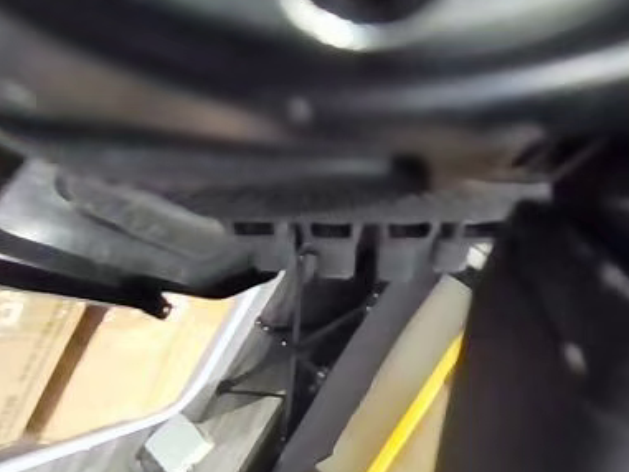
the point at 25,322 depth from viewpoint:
0.389 metres
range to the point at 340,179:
0.059 metres
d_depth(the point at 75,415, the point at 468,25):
0.432 metres
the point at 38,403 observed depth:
0.439 metres
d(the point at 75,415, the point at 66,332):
0.109 metres
